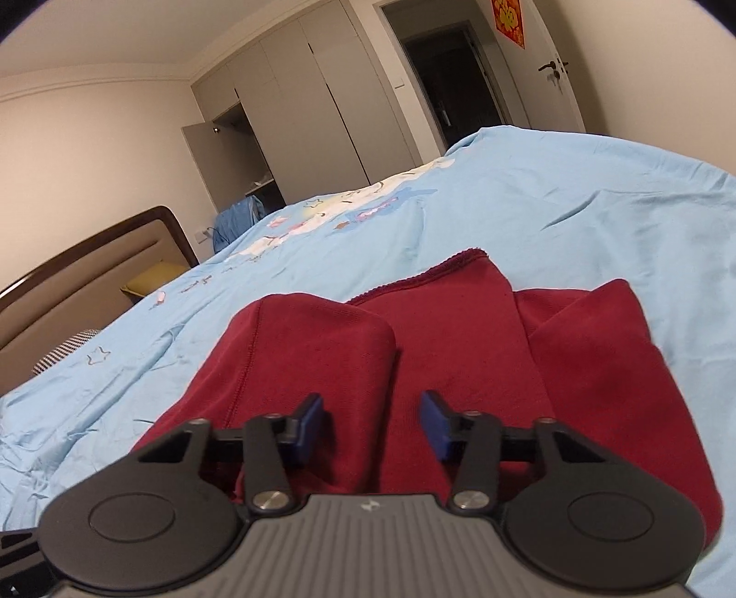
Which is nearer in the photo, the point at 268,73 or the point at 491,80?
the point at 268,73

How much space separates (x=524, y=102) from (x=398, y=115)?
107.6 centimetres

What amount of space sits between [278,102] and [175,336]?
113.73 inches

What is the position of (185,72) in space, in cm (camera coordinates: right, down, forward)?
(-194.7, -258.6, 244.6)

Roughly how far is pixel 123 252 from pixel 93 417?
6.113 ft

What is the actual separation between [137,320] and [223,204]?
7.752 ft

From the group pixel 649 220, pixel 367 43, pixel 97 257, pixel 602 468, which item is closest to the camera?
pixel 602 468

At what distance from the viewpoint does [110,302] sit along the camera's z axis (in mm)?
1536

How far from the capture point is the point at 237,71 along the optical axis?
2.449 metres

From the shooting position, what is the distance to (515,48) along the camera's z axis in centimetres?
171.3

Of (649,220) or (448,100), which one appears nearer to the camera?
(649,220)

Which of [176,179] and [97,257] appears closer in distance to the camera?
[97,257]

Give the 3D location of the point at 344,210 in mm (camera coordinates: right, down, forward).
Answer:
(-89, -361, 1093)

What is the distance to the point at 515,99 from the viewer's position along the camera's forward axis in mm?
2997

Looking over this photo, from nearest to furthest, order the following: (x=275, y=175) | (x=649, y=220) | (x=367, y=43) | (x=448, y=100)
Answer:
1. (x=649, y=220)
2. (x=367, y=43)
3. (x=275, y=175)
4. (x=448, y=100)

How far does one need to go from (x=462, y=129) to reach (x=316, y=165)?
2090 millimetres

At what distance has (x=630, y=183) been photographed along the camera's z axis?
289mm

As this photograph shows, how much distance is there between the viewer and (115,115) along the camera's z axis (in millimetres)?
1802

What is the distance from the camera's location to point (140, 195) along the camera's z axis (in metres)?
2.075

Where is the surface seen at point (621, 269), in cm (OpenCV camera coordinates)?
(18.6, -3.7, 20.1)

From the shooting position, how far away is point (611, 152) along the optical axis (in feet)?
1.320

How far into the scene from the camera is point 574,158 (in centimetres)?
46.1

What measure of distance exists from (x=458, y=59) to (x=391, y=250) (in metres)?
4.342
